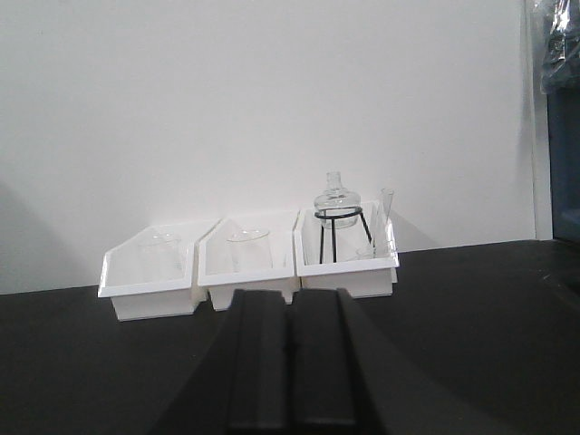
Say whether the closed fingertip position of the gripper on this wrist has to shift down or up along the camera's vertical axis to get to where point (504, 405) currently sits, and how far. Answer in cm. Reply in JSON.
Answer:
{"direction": "down", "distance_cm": 15.6}

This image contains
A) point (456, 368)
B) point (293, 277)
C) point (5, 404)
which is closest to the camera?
point (456, 368)

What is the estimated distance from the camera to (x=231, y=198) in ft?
2.972

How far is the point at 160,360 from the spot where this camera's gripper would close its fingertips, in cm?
53.1

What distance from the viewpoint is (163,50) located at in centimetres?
86.2

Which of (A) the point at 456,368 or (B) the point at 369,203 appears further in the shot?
(B) the point at 369,203

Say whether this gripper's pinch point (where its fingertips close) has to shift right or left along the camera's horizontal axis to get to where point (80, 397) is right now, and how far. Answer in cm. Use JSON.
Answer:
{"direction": "left", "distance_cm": 24.6}

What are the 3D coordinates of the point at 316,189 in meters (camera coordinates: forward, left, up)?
(0.888, -0.054, 0.026)

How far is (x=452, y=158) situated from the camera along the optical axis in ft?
2.798

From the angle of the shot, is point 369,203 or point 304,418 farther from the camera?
point 369,203

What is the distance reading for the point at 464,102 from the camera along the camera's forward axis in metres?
0.832

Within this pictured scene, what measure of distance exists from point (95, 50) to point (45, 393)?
2.048 feet

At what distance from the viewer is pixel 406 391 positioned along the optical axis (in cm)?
7.7

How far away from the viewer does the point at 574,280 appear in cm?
65.7

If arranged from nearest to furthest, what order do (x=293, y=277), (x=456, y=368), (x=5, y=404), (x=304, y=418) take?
(x=304, y=418)
(x=456, y=368)
(x=5, y=404)
(x=293, y=277)

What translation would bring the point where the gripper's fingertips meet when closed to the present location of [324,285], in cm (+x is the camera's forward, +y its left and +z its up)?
(57.3, -5.5, -9.8)

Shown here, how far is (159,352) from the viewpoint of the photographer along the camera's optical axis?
0.616 m

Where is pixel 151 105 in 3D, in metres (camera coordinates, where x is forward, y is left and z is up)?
(0.883, 0.270, 0.192)

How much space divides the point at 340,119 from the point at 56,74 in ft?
1.846

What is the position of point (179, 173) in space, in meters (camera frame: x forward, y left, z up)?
(0.905, 0.221, 0.060)

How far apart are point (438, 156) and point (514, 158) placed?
13.7cm

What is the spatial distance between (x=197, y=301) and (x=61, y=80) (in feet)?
1.715

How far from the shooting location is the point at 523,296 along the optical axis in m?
0.627

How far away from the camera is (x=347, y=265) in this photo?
2.202ft

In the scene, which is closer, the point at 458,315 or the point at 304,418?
the point at 304,418

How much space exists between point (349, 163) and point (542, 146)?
0.348m
